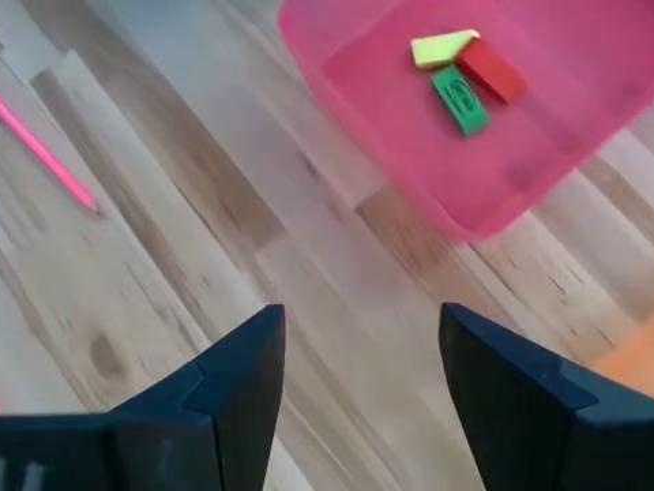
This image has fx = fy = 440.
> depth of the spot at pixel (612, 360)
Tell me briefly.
Somewhere near 27.3 cm.
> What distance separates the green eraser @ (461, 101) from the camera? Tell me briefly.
It's about 30.4 cm away.
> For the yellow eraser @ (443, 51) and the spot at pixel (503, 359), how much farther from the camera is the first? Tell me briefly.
The yellow eraser @ (443, 51) is farther by 23.6 cm.
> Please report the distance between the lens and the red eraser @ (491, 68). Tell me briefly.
About 30.3 cm from the camera.
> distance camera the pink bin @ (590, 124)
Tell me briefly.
Estimated at 30.1 cm.
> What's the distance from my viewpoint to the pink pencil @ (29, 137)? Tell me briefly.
Depth: 33.9 cm.
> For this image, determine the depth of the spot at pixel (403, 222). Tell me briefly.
30.1 cm from the camera.
